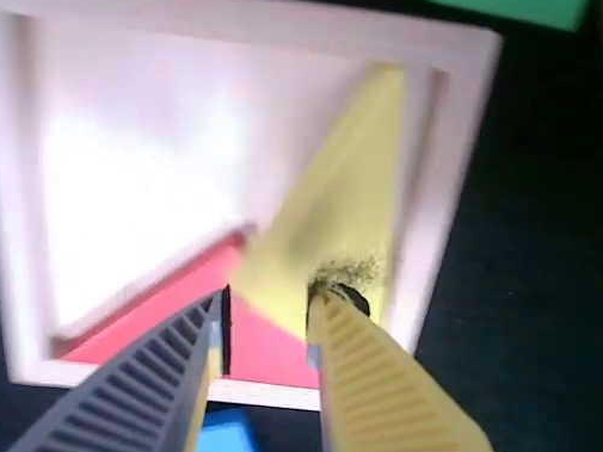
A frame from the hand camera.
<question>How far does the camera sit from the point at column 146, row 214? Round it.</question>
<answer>14 cm</answer>
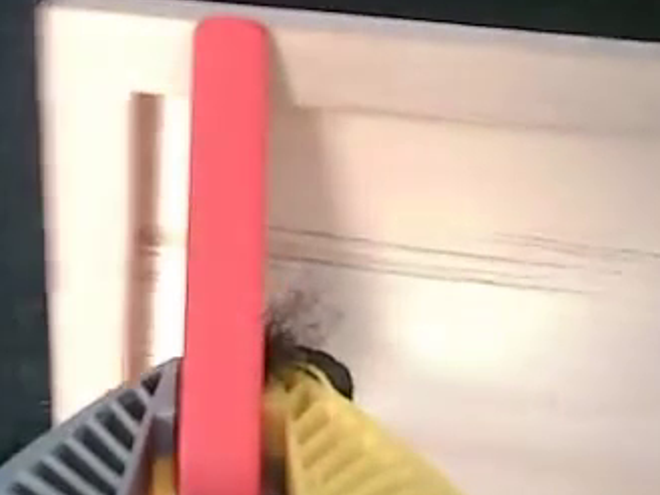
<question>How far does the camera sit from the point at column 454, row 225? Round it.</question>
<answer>12 cm</answer>
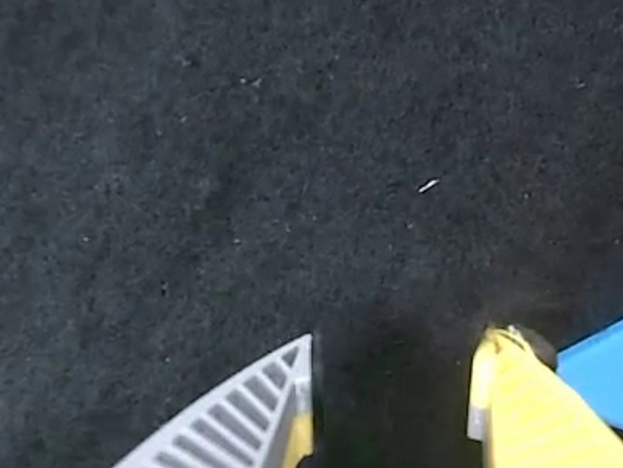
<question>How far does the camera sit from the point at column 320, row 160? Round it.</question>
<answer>15 cm</answer>
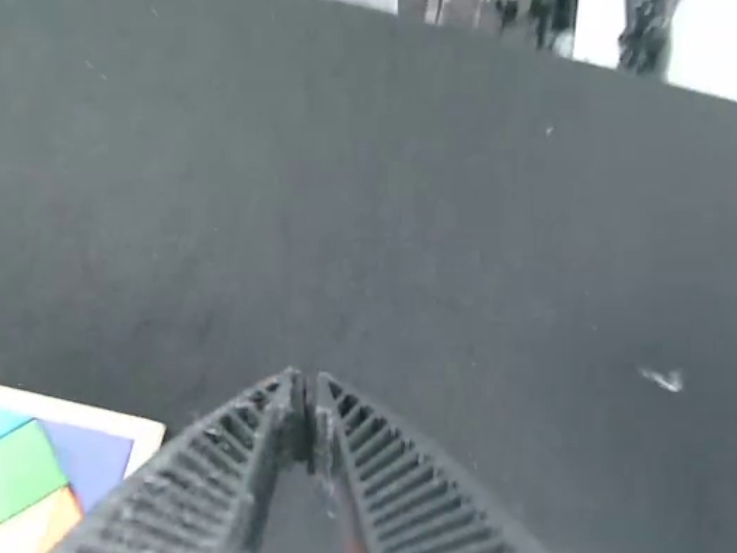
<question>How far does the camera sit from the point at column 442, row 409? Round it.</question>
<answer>32 cm</answer>
